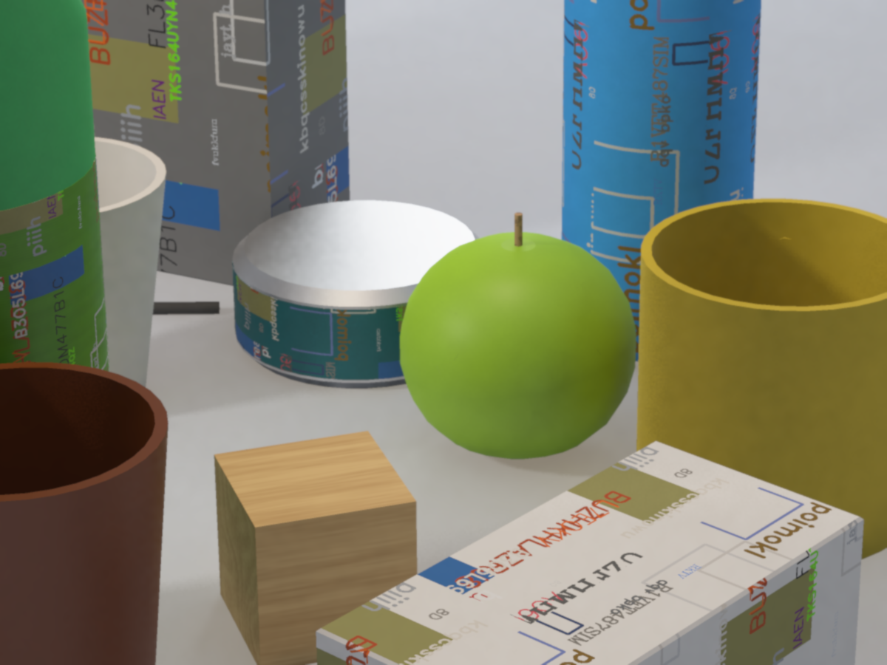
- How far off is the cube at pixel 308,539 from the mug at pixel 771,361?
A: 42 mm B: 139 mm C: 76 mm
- B
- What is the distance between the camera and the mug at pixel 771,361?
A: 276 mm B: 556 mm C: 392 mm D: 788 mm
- D
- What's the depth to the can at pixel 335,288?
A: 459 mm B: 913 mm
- B
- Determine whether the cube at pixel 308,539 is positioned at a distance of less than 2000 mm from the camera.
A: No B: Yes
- B
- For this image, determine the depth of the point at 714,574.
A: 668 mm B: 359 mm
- A
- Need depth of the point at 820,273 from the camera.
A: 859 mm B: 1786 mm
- A
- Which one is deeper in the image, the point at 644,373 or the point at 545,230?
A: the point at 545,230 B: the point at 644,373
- A
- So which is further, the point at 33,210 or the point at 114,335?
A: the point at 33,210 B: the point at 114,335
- B
